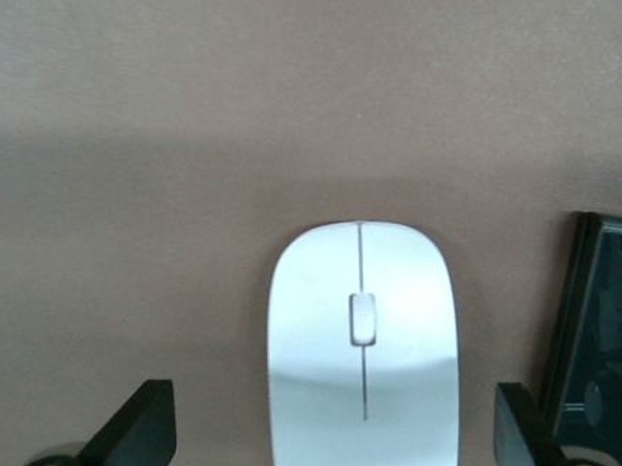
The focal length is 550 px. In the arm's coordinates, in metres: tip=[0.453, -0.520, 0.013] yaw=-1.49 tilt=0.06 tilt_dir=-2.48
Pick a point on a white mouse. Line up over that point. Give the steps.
White mouse: pixel (365, 378)
Where the gripper would land: (334, 413)
Error right in the picture ≈ 0.009 m
Error up in the picture ≈ 0.014 m
Picture right, in the arm's axes = (cos(yaw), sin(yaw)) = (cos(-1.49), sin(-1.49)) = (0.081, -0.997)
Picture up, in the arm's axes = (-sin(yaw), cos(yaw)) = (0.997, 0.081)
Move = error right × picture right + error up × picture up = 0.009 × (0.081, -0.997) + 0.014 × (0.997, 0.081) = (0.015, -0.008) m
New position = tip + move = (0.453, -0.520) + (0.015, -0.008) = (0.468, -0.528) m
Length of the move = √(0.015² + (-0.008)²) = 0.017 m
Lined up already (within 0.02 m)? 0.017 < 0.02, so yes
